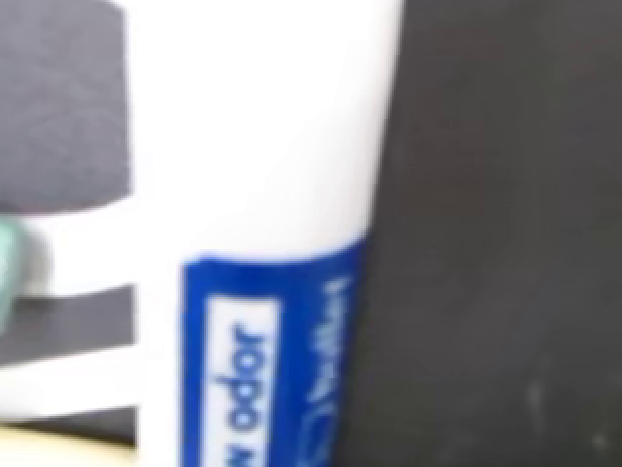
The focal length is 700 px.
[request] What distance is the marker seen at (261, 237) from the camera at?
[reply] approx. 4.7 centimeters
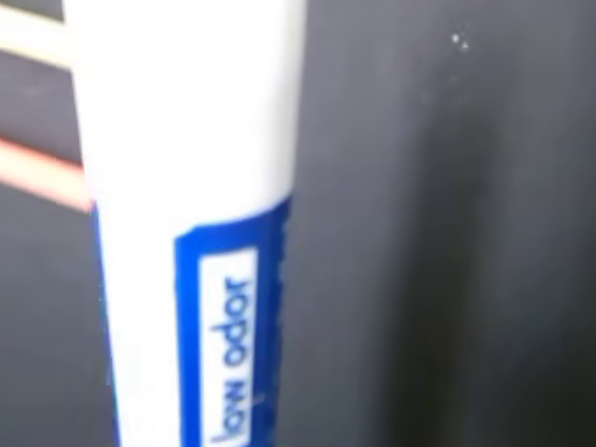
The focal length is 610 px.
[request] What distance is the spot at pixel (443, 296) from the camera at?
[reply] approx. 15.2 centimeters
